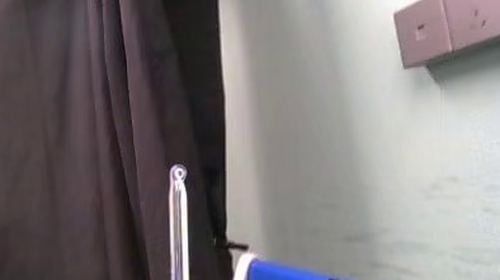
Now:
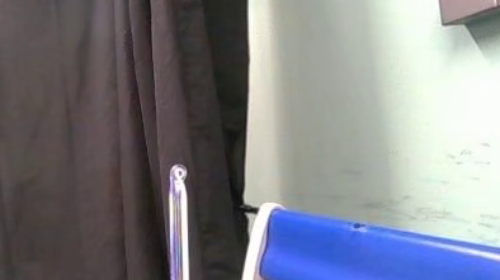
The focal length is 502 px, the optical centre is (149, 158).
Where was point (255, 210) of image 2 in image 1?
[238, 248]
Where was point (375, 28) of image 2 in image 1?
[342, 68]
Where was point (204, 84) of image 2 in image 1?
[182, 128]
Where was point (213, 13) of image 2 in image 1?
[188, 55]
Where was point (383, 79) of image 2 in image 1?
[354, 116]
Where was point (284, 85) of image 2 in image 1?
[260, 122]
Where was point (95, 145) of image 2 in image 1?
[77, 189]
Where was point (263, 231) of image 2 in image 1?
out of view
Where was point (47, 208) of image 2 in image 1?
[31, 254]
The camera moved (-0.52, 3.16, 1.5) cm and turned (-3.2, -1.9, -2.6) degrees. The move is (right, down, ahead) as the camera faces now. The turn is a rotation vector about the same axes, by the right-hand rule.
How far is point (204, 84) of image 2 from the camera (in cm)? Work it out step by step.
In image 1: (182, 128)
Lens distortion: small
Without the rotation = (182, 128) rotated by (3.2, 1.9, 2.6) degrees = (201, 102)
Shift in y = 102 - 84 = 18 px
Pixels from centre = 102 - 158 = -56 px
Depth = (focal length * move down - pixels from centre * move ahead) / shift = (502 * 3.16 - (-56) * 1.5) / 18 = (1586.32 - (-84)) / 18 = 1670.32 / 18 = 92.8 cm
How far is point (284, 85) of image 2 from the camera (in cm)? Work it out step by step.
In image 1: (260, 122)
Lens distortion: small
Without the rotation = (260, 122) rotated by (3.2, 1.9, 2.6) degrees = (280, 99)
Shift in y = 99 - 85 = 14 px
Pixels from centre = 99 - 158 = -59 px
Depth = (focal length * move down - pixels from centre * move ahead) / shift = (502 * 3.16 - (-59) * 1.5) / 14 = (1586.32 - (-88.5)) / 14 = 1674.82 / 14 = 119.6 cm
